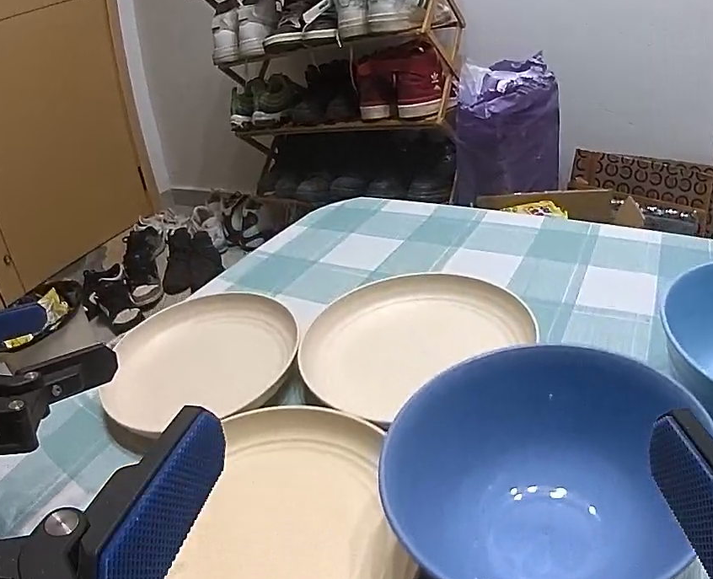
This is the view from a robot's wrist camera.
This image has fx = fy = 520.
Is it more than 30 in from the camera to the point at (169, 262)? (yes/no) -> yes
Let me know the depth of the point at (667, 185). (Unit: inches) -> 41.3
I'm trying to tell which is farther from the camera, the point at (528, 161) or the point at (294, 550). -> point at (528, 161)
What is the depth value of the point at (420, 85)? (Unit: inches) -> 43.2
does the point at (250, 332) exceed 8 in in distance from the camera
(yes/no) -> yes
